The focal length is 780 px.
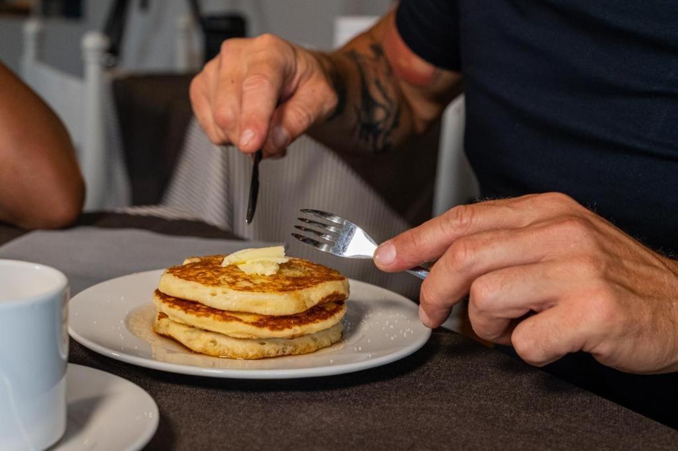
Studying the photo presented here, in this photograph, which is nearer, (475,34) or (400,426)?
(400,426)

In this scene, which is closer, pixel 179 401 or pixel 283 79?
pixel 179 401

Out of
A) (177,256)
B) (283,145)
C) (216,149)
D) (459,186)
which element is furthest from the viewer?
(459,186)

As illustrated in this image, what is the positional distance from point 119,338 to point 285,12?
14.8ft

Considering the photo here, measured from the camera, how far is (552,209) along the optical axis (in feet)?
2.02

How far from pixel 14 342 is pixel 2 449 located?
0.06 metres

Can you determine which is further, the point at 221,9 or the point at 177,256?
the point at 221,9

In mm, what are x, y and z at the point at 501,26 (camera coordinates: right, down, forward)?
(238, -291, 1139)

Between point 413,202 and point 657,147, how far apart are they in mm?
1431

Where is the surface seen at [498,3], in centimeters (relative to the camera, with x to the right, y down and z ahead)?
(23, -33, 114)

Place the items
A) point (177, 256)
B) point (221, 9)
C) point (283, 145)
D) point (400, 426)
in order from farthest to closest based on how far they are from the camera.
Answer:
1. point (221, 9)
2. point (283, 145)
3. point (177, 256)
4. point (400, 426)

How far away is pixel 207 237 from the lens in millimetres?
1003

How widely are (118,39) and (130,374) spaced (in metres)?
4.86

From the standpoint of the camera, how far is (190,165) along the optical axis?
180 cm

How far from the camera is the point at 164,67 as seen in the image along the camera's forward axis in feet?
20.2

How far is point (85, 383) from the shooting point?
49 cm

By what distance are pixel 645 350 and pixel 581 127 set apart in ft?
1.59

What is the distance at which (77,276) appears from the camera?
812 mm

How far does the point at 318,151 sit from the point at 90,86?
0.67 m

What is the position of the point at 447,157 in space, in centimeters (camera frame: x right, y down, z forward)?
(31, -19, 219)

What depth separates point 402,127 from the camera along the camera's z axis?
4.80 feet

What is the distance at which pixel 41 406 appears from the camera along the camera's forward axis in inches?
15.8

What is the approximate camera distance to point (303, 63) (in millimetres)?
1104
